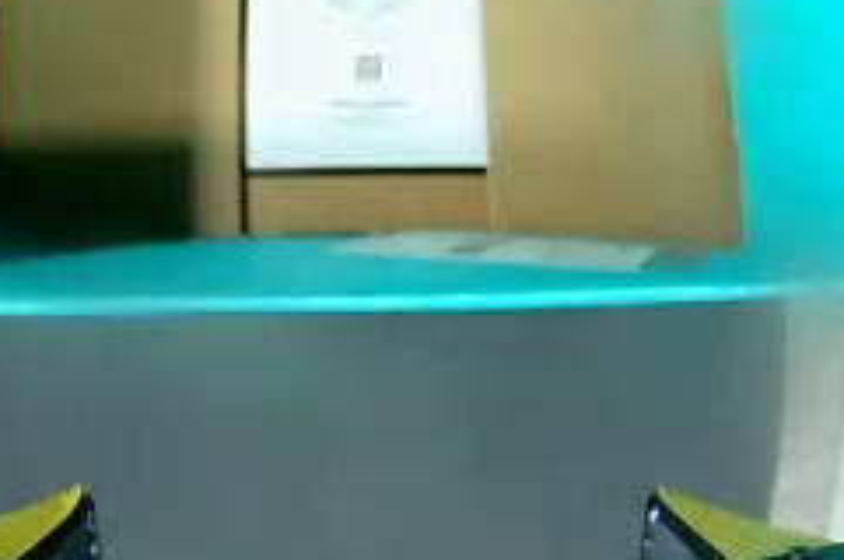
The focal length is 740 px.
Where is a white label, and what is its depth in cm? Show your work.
Position in the image: (362, 15)
Edge pixels: (246, 14), (478, 14)
Span in pixels = 478 − 246 = 232 px
Physical span ≈ 11.2 cm
Depth = focal length × physical span / span in pixels = 740 × 11.2 / 232 = 35.7 cm
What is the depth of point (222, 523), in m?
0.35
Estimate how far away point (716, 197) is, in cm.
34.4
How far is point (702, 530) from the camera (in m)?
0.09
